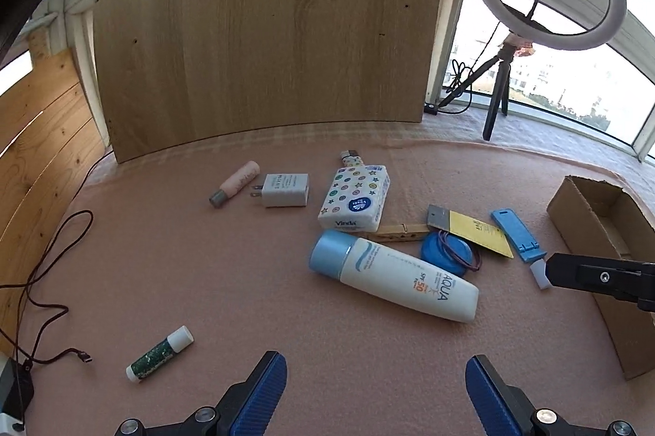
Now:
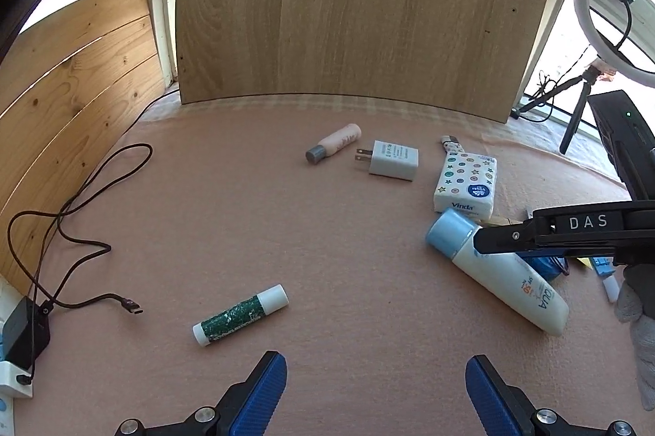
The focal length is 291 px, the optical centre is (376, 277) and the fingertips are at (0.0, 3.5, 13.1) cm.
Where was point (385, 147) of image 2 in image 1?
[275, 180]
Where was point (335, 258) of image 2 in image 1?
[233, 294]
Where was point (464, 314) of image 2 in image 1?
[351, 330]
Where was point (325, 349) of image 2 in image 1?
[224, 376]
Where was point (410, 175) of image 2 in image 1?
[302, 201]
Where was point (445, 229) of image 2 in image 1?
[323, 251]
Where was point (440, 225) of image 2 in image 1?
[319, 247]
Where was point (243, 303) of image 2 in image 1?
[158, 345]
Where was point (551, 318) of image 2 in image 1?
[456, 306]
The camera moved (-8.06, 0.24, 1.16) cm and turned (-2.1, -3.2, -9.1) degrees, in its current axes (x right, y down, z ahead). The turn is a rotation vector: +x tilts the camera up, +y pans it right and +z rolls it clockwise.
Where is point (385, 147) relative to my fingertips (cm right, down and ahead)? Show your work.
Match in image 1: (275, 180)
Lens distortion: too large to triangulate
Estimated depth ≈ 27.2 cm
Right of the camera ≈ 0.9 cm
Down from the camera ≈ -13.1 cm
Offset = (right, down, depth) - fingertips = (0.9, -13.1, 27.2) - (0.0, 3.5, 13.1) = (0.9, -16.6, 14.1) cm
If I closed now, would that point be between the fingertips? no
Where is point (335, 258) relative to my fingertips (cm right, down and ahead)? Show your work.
Match in image 1: (233, 294)
Lens distortion: too large to triangulate
Estimated depth ≈ 22.5 cm
Right of the camera = (x - centre x) · depth / focal length = (335 - 376) · 22.5 / 291 = -3.2 cm
Down from the camera = (y - centre y) · depth / focal length = (258 - 277) · 22.5 / 291 = -1.5 cm
Offset = (right, down, depth) - fingertips = (-3.2, -1.5, 22.5) - (0.0, 3.5, 13.1) = (-3.2, -5.0, 9.4) cm
If I closed now, would that point be between the fingertips? no
